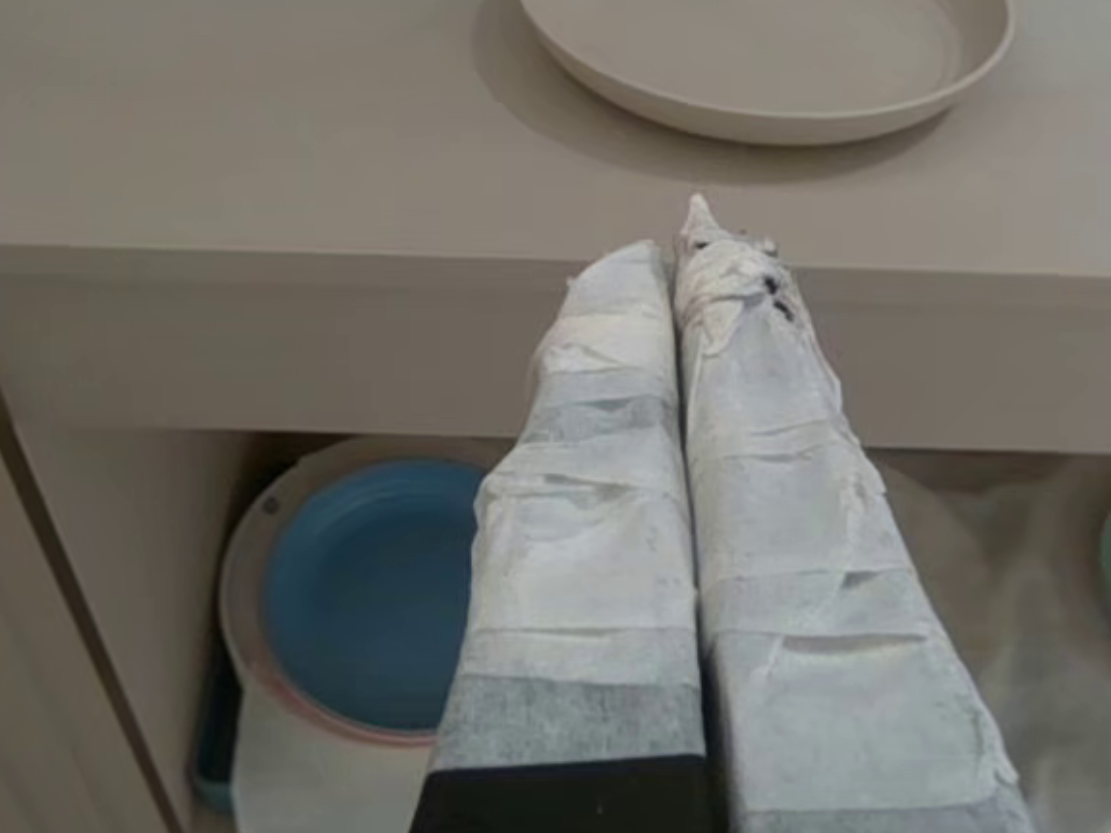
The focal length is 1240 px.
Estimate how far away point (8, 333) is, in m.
0.436
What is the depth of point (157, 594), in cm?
66.3
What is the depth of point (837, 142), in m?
0.445
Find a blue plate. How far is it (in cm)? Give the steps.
Pixel: (371, 553)
Endpoints: (351, 720), (380, 465)
Span in the image = √((380 − 351)² + (720 − 465)²) = 257 px
Actual span ≈ 16.8 cm
Distance = focal length × actual span / span in the image = 1240 × 16.8 / 257 = 81.1 cm
